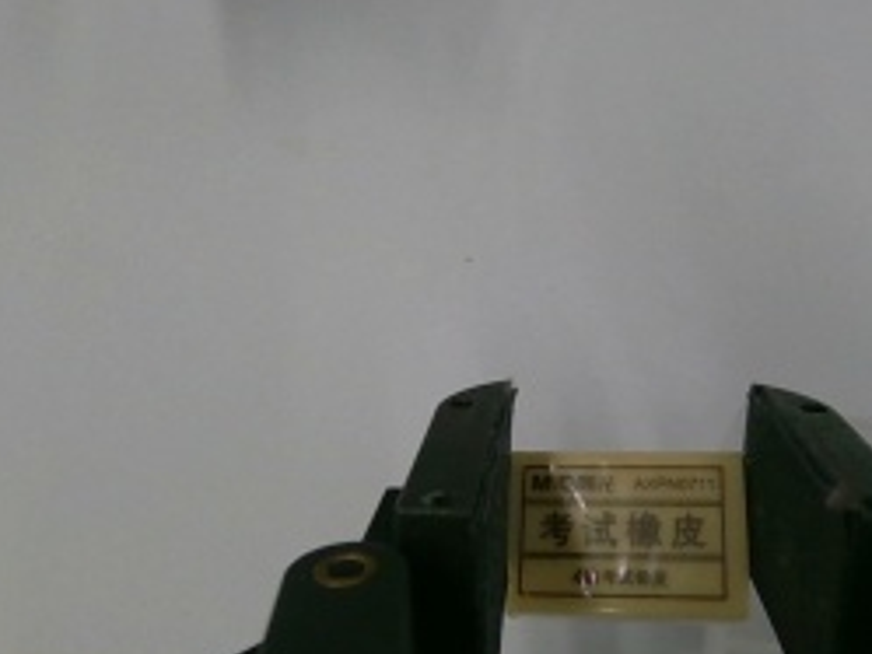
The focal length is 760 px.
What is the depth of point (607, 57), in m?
0.192
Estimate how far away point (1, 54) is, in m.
0.201
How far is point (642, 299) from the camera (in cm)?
16.9
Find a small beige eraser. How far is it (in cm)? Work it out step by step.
Pixel: (628, 519)
Opposite edges: (513, 535), (744, 535)
Apparent size = 744 − 513 = 231 px
True size ≈ 2.6 cm
Distance from the camera = focal length × true size ÷ apparent size = 760 × 2.6 ÷ 231 = 8.6 cm
